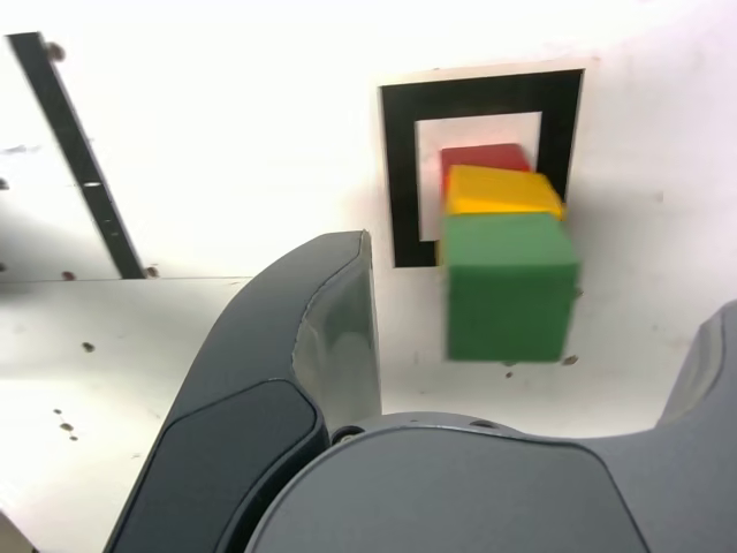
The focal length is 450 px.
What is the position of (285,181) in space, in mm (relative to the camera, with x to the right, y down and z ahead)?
(-46, -55, 258)

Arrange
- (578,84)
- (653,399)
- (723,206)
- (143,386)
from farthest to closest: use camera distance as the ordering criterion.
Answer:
(143,386) > (653,399) > (723,206) > (578,84)

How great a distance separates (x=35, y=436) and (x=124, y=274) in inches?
9.60

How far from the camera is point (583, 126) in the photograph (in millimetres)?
224

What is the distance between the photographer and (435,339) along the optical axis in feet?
1.012

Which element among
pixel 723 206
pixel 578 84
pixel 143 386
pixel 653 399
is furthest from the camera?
pixel 143 386

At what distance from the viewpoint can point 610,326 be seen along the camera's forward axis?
28.7 cm

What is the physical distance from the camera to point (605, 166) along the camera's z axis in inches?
9.20

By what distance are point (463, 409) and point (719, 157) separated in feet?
0.737

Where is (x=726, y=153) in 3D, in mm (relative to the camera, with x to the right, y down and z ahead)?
(182, -62, 224)

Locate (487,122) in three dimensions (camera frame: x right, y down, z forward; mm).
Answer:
(63, -79, 229)

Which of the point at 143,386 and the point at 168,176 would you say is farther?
the point at 143,386

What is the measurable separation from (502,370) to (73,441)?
401 mm

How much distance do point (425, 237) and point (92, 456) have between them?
0.397 metres

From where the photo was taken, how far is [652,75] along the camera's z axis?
209mm

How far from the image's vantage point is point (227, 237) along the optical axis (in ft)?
0.926

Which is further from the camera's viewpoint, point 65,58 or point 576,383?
point 576,383

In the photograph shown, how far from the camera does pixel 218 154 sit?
0.254 m

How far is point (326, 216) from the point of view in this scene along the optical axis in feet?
0.876

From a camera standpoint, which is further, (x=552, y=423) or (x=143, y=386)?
(x=143, y=386)

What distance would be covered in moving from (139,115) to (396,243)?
0.161 metres

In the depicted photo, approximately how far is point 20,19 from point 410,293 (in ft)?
0.839

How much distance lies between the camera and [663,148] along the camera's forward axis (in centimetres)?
22.6
